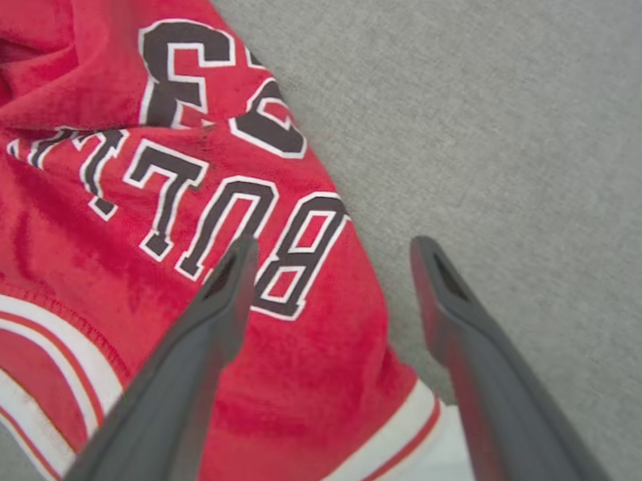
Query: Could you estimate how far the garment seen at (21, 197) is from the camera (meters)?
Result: About 0.17 m.
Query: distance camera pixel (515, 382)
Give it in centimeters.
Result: About 7 cm.
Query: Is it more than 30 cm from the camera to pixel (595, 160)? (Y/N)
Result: N.
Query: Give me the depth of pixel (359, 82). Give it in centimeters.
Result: About 20 cm.
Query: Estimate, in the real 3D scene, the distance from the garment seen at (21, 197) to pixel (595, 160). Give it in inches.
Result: About 11 in.
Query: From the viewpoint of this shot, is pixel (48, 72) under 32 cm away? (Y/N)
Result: Y.
